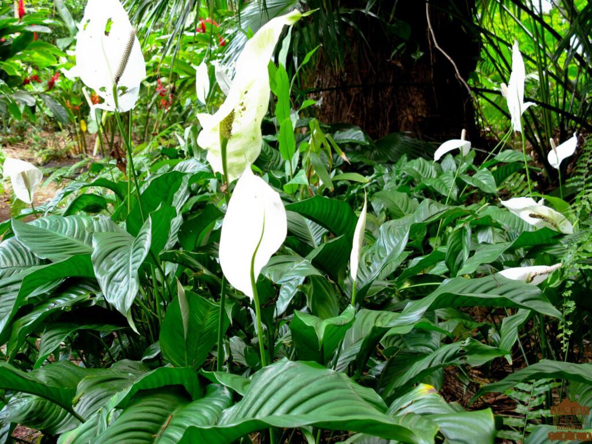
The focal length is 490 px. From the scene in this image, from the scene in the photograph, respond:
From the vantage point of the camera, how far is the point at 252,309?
32.4 inches

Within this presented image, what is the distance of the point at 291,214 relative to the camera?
3.42ft

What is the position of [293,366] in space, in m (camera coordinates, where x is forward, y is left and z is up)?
(0.48, 0.00, -0.14)

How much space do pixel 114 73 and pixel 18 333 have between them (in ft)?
1.42

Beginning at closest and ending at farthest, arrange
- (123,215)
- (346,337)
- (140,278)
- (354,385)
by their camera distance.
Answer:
1. (354,385)
2. (346,337)
3. (140,278)
4. (123,215)

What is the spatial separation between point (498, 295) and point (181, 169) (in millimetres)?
925

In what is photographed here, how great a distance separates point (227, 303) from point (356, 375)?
22 cm

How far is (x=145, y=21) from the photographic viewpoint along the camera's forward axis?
2.42 metres

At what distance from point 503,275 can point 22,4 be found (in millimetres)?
4114

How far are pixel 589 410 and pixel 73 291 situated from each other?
2.63 ft

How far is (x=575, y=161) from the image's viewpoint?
7.07 feet

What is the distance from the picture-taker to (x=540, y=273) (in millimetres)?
754

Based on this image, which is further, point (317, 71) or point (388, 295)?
point (317, 71)

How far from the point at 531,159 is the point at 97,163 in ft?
5.71

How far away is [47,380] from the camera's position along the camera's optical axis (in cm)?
68

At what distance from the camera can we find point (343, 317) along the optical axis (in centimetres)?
58

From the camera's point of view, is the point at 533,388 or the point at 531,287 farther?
the point at 533,388

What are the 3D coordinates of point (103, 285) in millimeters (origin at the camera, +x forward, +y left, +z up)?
(686, 269, -88)

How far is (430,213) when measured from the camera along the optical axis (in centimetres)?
98

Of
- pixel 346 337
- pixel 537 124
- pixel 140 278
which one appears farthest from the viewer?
pixel 537 124

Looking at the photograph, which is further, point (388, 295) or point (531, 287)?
point (388, 295)

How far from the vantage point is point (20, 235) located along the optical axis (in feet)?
2.78

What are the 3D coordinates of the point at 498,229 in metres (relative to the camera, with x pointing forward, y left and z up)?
(1.20, -0.49, -0.02)
